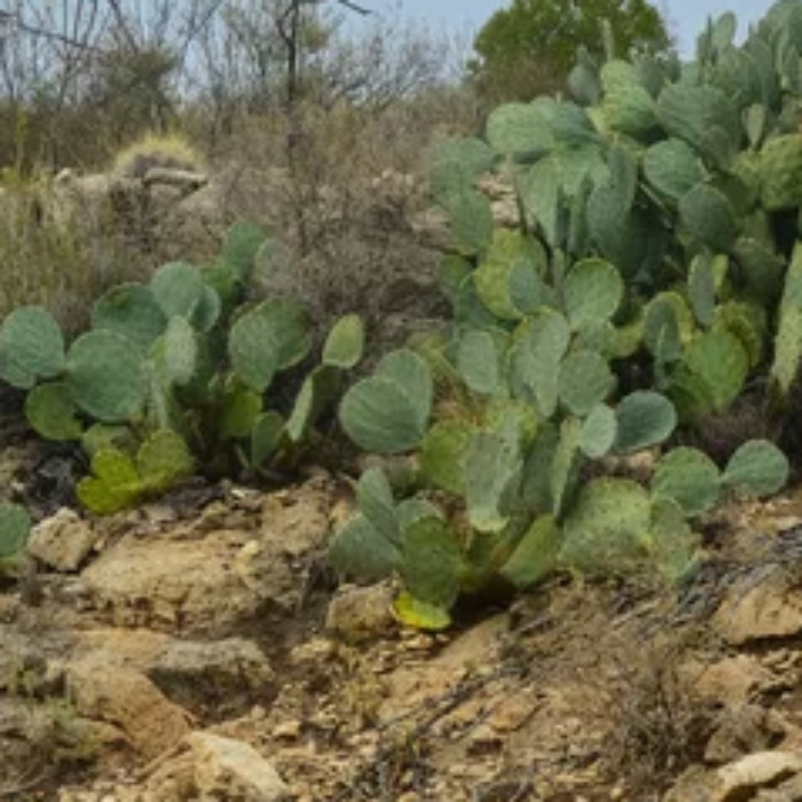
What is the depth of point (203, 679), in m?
4.328
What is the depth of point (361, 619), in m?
4.527
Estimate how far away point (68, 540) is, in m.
5.207
